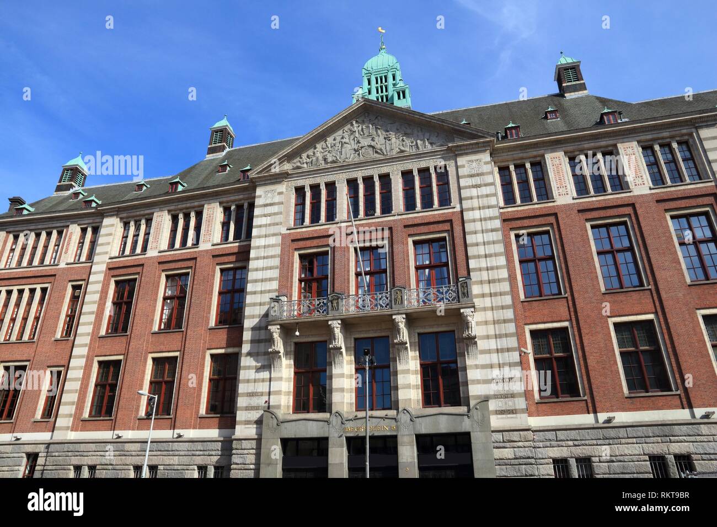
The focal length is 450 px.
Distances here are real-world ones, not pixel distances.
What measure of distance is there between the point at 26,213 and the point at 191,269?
18.5m

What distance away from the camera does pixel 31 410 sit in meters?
28.3

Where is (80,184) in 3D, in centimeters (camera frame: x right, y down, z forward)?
(-2666, -760, 4312)

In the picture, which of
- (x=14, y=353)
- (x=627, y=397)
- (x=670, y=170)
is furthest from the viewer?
(x=14, y=353)

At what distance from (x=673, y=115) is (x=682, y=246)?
759 centimetres

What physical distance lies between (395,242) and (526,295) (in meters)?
7.66

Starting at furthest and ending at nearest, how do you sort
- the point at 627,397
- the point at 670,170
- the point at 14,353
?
the point at 14,353 → the point at 670,170 → the point at 627,397

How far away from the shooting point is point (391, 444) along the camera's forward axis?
21375mm

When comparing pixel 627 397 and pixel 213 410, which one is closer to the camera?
pixel 627 397

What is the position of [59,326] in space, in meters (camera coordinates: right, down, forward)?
(-20.51, 4.33, 30.80)

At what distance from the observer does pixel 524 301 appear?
23531 mm

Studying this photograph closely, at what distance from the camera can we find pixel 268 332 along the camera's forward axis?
25125 millimetres

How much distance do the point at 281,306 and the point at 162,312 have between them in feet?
31.4

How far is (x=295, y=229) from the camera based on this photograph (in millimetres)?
27828

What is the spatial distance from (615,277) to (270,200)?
20.5m

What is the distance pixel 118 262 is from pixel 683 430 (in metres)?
33.9

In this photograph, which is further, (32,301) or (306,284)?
(32,301)

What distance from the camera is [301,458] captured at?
73.3 feet

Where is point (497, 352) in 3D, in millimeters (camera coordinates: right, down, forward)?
(6682, 4291, 21641)

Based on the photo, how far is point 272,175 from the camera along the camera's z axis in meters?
29.4

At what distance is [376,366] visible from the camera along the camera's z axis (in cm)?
2333

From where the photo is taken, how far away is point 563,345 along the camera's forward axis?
883 inches
